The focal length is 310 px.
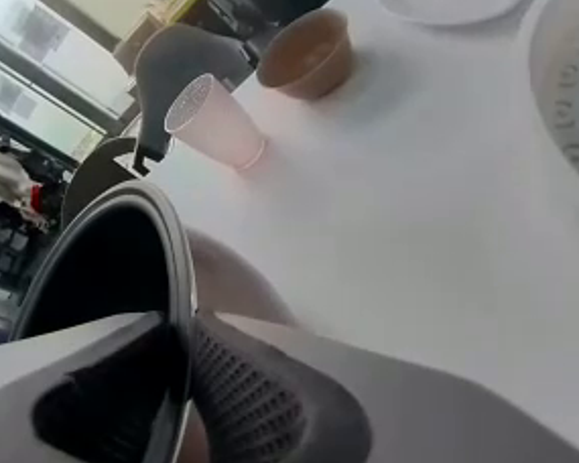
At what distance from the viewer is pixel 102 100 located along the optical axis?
291.9 cm

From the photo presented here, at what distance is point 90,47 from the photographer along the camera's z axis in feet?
7.90

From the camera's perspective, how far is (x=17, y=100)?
2.44 meters

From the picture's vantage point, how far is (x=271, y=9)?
1848mm

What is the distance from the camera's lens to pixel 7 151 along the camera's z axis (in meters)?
2.49

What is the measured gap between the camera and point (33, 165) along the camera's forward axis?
2.68 m

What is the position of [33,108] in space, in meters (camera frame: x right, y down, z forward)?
(-2.971, -1.397, 2.601)

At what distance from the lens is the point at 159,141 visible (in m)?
1.00

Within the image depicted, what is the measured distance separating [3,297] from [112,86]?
14.388 ft

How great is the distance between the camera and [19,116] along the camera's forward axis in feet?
8.52

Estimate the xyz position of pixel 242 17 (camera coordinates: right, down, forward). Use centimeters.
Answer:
(-30.0, -186.3, 231.0)

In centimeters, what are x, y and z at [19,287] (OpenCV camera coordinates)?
(-418.0, 114.4, 377.1)

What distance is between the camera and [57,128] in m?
2.94
